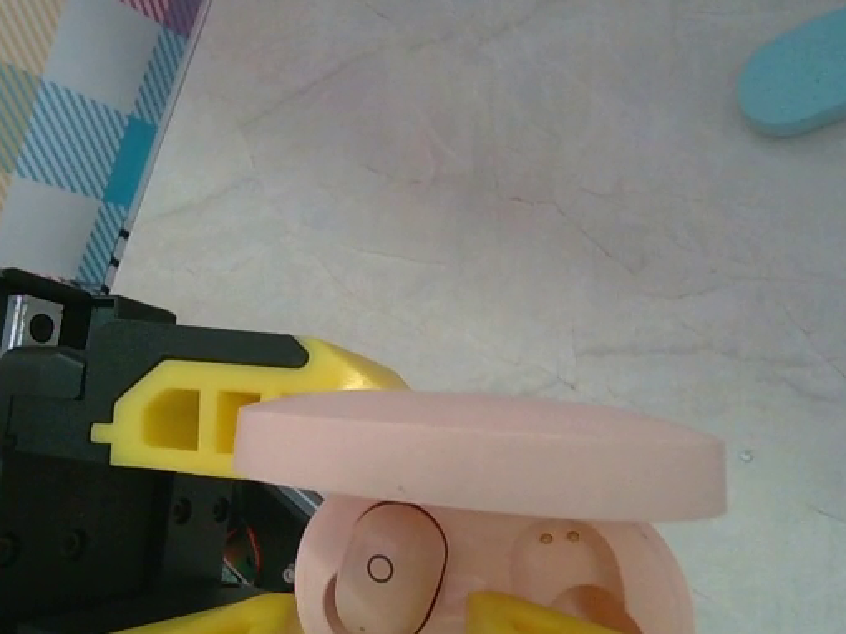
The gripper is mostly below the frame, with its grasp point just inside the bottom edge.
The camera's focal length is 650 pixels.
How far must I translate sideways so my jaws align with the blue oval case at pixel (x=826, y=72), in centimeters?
About 18.9 centimetres right, I think.

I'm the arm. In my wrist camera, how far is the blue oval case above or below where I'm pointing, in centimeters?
Approximately 6.9 centimetres up.

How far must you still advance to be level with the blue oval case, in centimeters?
23.3 centimetres forward.

